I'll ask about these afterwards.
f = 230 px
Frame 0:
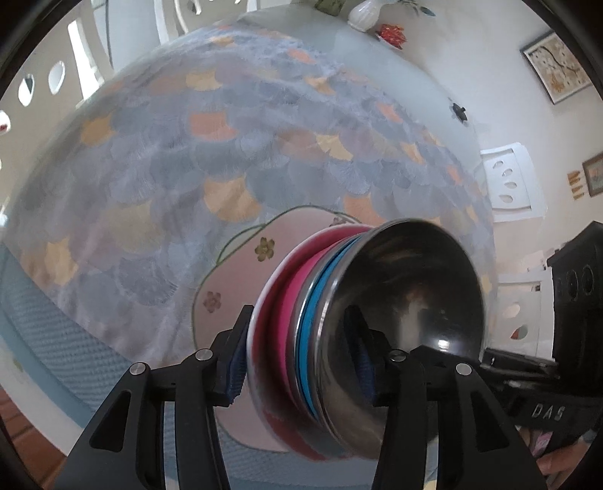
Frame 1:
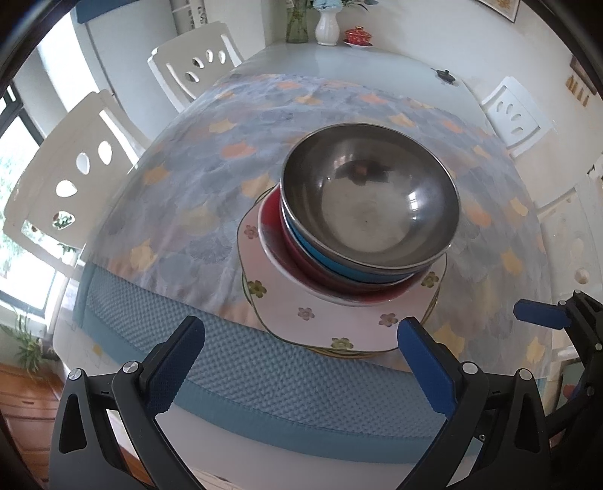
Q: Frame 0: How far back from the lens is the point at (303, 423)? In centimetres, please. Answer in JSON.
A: {"estimate_cm": 8}
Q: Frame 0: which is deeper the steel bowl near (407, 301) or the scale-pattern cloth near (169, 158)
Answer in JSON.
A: {"estimate": "scale-pattern cloth"}
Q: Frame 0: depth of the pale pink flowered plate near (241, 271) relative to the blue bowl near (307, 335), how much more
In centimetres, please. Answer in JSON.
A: {"estimate_cm": 6}
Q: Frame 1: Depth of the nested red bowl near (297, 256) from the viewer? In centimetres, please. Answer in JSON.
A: {"estimate_cm": 14}
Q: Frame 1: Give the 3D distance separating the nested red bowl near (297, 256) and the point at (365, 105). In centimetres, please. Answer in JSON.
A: {"estimate_cm": 40}
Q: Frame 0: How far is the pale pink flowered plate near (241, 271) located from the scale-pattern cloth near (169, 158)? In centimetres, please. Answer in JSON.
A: {"estimate_cm": 14}
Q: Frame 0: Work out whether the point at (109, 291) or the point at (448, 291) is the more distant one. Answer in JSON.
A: {"estimate": "point at (109, 291)"}
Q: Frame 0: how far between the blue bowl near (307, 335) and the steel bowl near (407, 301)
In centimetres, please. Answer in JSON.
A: {"estimate_cm": 9}
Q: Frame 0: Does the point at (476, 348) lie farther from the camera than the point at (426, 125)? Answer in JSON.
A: {"estimate": false}
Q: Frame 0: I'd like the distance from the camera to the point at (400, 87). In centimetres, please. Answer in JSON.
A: {"estimate_cm": 41}
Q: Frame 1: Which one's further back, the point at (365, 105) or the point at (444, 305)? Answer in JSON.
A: {"estimate": "point at (365, 105)"}
